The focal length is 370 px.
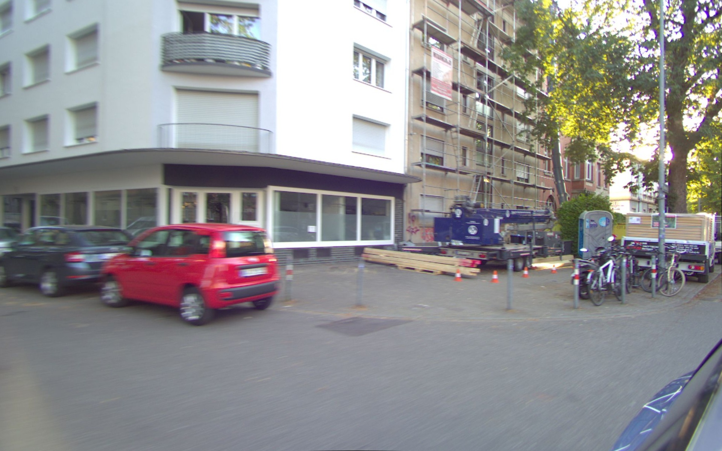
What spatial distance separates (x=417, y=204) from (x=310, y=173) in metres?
6.10

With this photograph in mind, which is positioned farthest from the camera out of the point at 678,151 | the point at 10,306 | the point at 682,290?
the point at 678,151

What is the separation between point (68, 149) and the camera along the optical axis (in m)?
14.3

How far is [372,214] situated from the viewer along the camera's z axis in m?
17.9

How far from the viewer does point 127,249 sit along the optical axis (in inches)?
255

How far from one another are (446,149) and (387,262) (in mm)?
7704

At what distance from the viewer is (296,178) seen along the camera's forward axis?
13018 mm

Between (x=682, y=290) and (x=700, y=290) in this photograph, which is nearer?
(x=682, y=290)

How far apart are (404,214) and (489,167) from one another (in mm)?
8068

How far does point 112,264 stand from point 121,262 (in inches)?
12.3

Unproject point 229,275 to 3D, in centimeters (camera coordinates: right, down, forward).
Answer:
(-194, 80, 574)

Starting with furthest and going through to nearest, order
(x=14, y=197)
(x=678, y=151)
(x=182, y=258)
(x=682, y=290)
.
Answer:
(x=14, y=197) > (x=678, y=151) > (x=682, y=290) > (x=182, y=258)

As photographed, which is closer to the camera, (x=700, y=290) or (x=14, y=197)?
(x=700, y=290)

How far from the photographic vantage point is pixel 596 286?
804 centimetres

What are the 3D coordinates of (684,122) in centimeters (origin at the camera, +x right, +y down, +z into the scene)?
(1461, -422, 1659)

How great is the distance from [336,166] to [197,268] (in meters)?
7.48

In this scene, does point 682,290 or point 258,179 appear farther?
point 258,179

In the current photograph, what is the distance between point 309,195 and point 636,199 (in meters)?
44.5

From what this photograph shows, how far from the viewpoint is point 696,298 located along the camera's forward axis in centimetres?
885

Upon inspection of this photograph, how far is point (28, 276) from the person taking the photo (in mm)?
8194

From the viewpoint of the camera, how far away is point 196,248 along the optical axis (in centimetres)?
650

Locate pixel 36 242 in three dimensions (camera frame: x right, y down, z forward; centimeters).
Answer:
(-714, 46, 834)

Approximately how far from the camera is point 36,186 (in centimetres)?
1584
